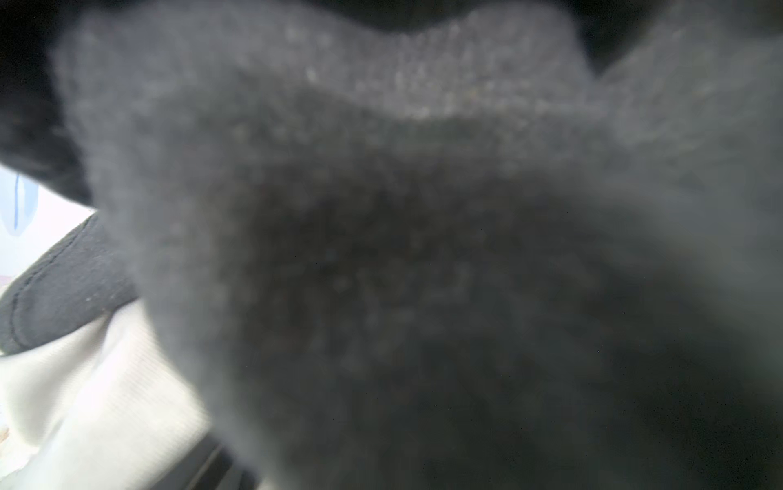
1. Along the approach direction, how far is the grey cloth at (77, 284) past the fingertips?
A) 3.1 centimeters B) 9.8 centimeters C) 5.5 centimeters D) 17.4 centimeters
A) 3.1 centimeters
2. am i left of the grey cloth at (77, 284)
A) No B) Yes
A) No
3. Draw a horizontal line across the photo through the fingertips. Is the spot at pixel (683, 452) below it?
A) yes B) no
A) yes
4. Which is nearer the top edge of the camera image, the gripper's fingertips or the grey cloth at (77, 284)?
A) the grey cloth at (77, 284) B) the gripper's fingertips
A) the grey cloth at (77, 284)
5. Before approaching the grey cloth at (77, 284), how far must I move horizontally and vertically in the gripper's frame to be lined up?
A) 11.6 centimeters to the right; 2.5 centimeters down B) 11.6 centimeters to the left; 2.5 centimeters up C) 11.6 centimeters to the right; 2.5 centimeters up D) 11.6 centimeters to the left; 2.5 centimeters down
B) 11.6 centimeters to the left; 2.5 centimeters up
